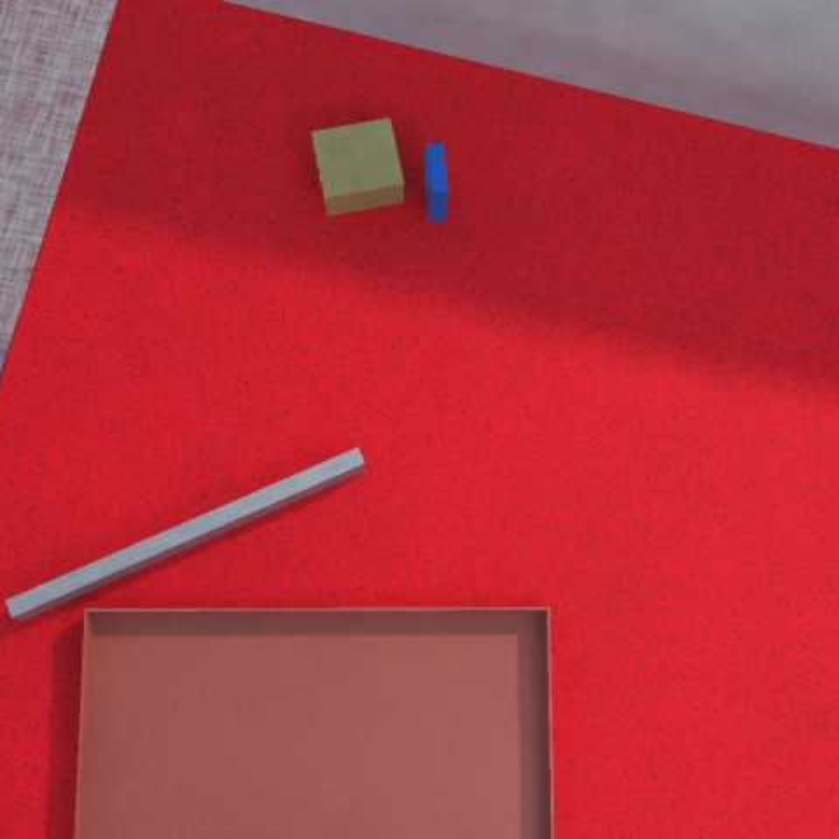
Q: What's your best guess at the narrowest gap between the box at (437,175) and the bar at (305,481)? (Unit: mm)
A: 145
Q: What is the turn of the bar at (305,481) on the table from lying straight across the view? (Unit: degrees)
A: 24
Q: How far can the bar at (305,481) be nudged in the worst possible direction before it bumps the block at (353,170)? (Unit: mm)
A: 143
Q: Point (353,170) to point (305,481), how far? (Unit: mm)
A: 180
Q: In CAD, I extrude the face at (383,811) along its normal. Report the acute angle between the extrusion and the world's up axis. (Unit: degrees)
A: 0
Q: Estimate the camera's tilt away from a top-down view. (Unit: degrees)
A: 12
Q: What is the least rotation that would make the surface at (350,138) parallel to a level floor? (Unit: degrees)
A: 0
